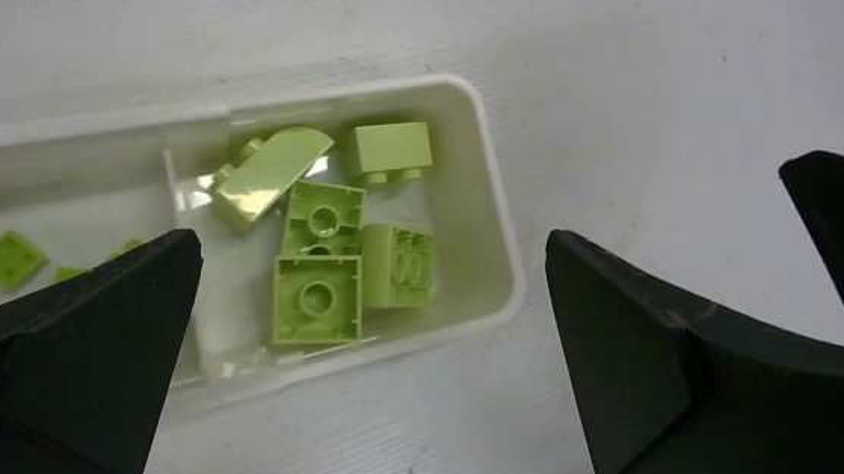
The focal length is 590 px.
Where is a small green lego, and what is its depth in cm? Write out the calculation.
Location: (314, 287)
Edges: (273, 298), (359, 300)
Apparent span = √((359 - 273)² + (300 - 298)²) = 86 px
Physical span ≈ 3.2 cm
Depth = focal length · physical span / apparent span = 590 · 3.2 / 86 = 22.0 cm
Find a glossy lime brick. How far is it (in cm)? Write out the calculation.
Location: (397, 254)
Edges: (397, 227), (397, 307)
Apparent span = 307 - 227 = 80 px
Physical span ≈ 3.2 cm
Depth = focal length · physical span / apparent span = 590 · 3.2 / 80 = 23.6 cm
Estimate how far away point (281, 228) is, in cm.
25.9
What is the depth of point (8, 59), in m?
0.240
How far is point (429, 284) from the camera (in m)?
0.258
